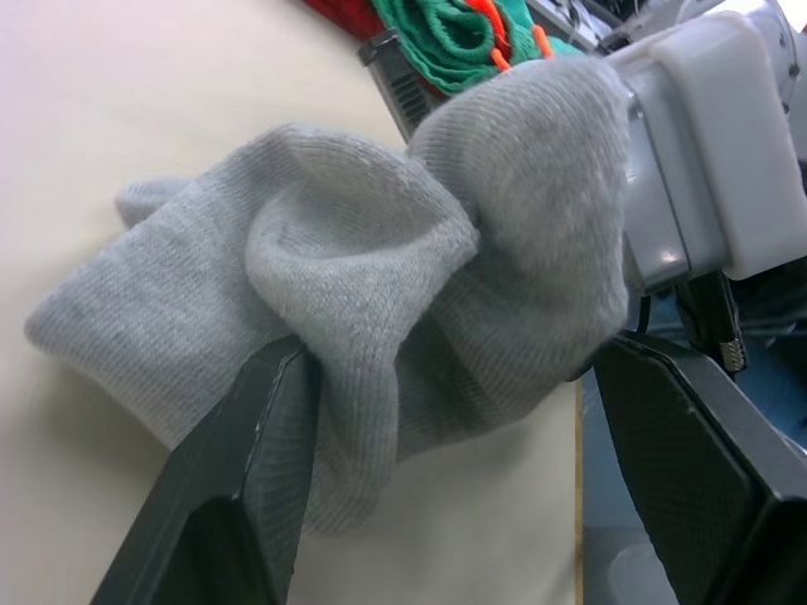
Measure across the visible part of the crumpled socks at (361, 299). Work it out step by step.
Physical size ≈ 7.3 cm
Opposite edges: (292, 126), (422, 452)
Size in pixels = √((422 − 292)² + (452 − 126)²) = 351 px
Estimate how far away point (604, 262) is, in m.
0.077
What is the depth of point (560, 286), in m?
0.080
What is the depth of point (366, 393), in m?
0.080
